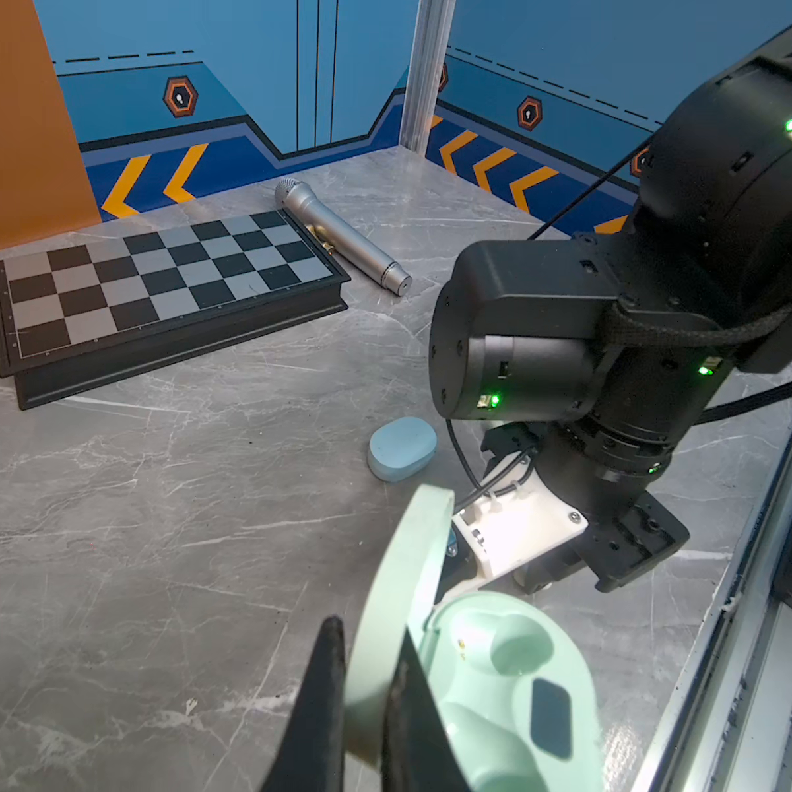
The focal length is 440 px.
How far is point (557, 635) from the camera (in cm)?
10.5
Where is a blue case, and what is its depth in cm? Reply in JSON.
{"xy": [401, 449], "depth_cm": 35.4}
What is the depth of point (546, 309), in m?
0.163
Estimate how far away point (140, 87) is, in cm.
53.5
